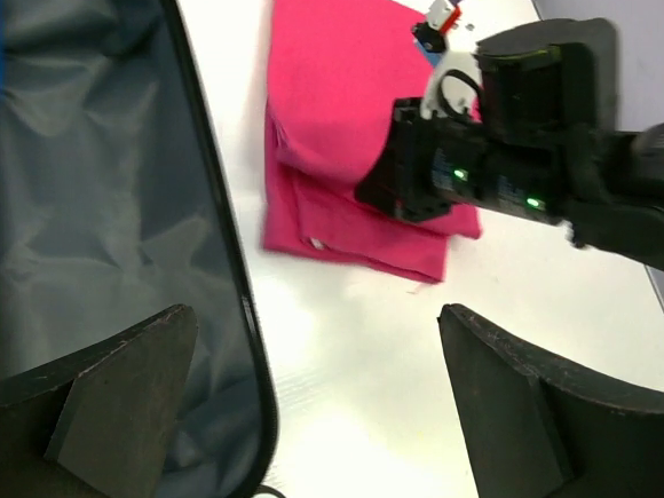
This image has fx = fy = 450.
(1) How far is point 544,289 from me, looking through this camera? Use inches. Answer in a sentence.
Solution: Point 544,289 is at a depth of 21.6 inches.
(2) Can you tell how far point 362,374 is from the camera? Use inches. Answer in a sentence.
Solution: From the viewpoint of this photo, point 362,374 is 16.5 inches away.
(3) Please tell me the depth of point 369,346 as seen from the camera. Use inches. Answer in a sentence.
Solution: Along the camera's viewing axis, point 369,346 is 17.0 inches out.
